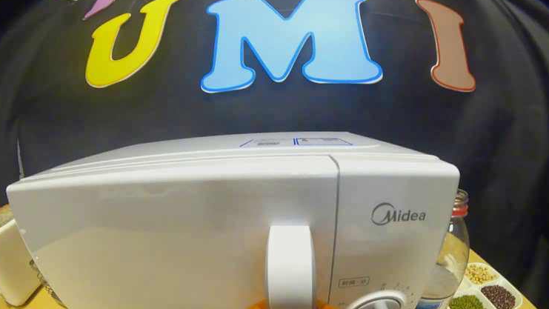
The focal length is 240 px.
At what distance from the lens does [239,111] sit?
1.495 feet

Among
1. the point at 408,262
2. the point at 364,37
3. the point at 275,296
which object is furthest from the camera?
the point at 364,37

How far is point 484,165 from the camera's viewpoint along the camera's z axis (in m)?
0.401

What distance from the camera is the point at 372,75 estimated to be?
1.355 ft

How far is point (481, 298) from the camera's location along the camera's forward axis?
0.622ft

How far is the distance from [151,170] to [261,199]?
0.199 ft

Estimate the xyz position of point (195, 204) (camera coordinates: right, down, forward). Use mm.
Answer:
(-39, 27, 113)

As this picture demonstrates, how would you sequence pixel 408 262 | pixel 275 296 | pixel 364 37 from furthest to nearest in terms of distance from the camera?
pixel 364 37 > pixel 408 262 > pixel 275 296

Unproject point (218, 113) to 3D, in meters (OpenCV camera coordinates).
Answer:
(-0.109, -0.096, 0.462)

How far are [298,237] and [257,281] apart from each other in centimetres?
4.5

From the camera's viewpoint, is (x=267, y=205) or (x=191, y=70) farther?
(x=191, y=70)

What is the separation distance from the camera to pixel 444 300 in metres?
0.126

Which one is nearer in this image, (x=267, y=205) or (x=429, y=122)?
(x=267, y=205)

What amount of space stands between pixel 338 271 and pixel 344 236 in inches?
1.01

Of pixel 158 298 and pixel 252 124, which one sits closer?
pixel 158 298

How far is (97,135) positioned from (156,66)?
244 millimetres

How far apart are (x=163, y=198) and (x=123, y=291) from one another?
110 millimetres

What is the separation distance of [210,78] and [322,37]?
232 millimetres

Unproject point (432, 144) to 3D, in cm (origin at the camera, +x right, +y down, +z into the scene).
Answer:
(31.1, -4.0, 41.5)

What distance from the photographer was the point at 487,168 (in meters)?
0.400

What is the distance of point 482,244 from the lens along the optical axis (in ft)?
1.338

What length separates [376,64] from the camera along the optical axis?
408 mm

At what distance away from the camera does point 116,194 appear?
116mm
